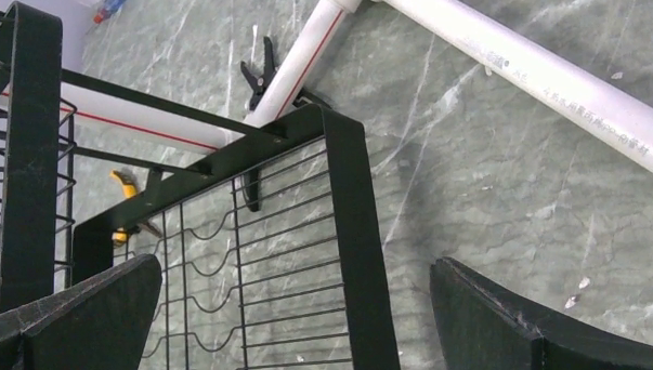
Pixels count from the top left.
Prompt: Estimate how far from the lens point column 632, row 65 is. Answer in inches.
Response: 10.4 inches

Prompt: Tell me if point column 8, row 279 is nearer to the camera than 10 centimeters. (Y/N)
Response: N

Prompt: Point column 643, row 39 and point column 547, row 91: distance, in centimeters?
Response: 5.9 centimeters

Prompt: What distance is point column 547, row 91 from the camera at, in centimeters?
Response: 26.5 centimeters

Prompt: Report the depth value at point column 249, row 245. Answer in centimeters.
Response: 45.1 centimeters

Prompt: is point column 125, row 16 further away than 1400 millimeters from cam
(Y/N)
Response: N

